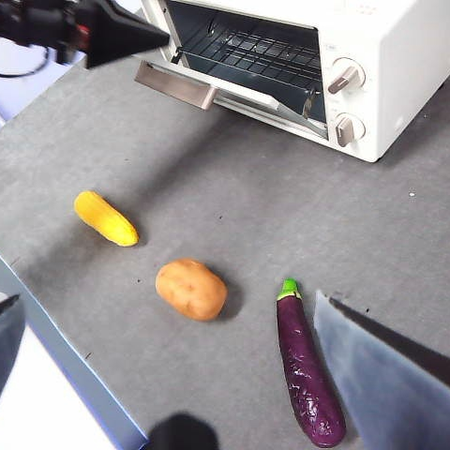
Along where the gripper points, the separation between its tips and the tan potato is 0.30 metres.
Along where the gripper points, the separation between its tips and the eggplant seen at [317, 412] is 0.18 metres.
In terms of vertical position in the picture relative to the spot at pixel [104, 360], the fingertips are further up.
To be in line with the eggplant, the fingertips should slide 0.13 metres right.
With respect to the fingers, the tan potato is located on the right.
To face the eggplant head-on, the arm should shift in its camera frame down.
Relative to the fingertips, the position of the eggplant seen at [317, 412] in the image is lower.
